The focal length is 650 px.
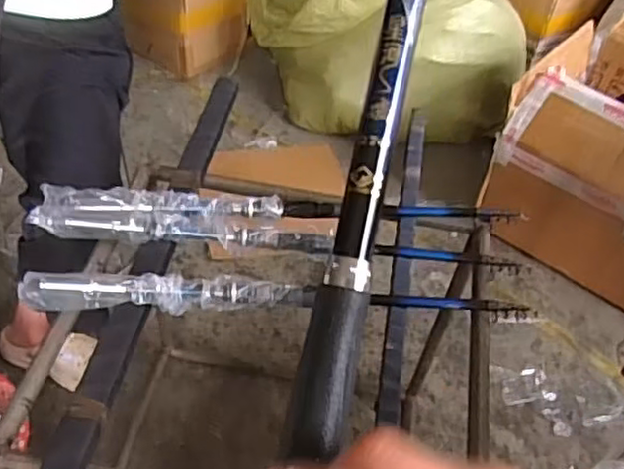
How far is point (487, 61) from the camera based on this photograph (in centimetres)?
179.4

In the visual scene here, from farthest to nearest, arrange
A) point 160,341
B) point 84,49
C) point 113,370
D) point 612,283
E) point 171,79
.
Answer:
point 171,79
point 612,283
point 160,341
point 84,49
point 113,370

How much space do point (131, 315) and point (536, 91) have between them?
1068 mm

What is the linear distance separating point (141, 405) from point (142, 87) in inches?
44.18

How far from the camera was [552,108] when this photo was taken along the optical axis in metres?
1.449

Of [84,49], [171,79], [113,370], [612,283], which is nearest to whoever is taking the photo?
[113,370]

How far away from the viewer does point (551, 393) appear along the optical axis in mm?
1353

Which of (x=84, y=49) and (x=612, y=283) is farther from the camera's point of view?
(x=612, y=283)

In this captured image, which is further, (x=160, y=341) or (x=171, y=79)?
(x=171, y=79)

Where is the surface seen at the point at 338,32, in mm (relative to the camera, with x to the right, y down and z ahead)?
(63, -506, 1771)

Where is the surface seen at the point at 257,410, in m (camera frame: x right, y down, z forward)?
(-0.110, 0.353, 1.265)

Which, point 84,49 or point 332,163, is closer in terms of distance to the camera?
point 84,49

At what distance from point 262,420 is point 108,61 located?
2.307 feet

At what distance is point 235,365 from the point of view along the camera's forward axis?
4.337ft

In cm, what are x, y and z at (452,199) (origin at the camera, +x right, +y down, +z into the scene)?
(40.4, -9.2, 195.5)

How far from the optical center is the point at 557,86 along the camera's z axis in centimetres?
144.5

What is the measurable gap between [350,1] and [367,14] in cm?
5.9

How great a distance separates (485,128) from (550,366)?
747mm

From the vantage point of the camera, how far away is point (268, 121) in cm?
191.6

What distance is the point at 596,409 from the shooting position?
135.1 cm

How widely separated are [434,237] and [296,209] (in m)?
0.771

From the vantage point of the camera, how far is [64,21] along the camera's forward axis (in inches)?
43.31

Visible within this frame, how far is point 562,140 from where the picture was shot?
145.6 centimetres
